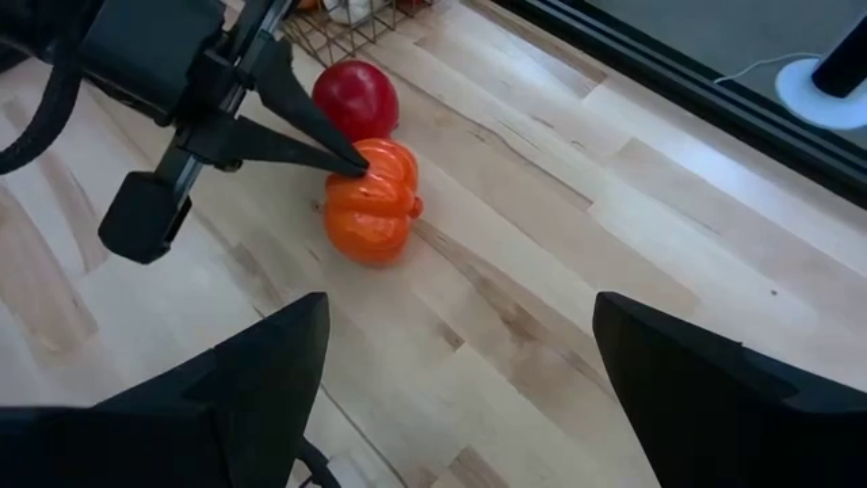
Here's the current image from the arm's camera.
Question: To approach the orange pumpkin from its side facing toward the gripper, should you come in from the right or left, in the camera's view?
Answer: right

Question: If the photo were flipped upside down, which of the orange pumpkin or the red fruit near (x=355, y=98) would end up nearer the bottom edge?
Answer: the red fruit

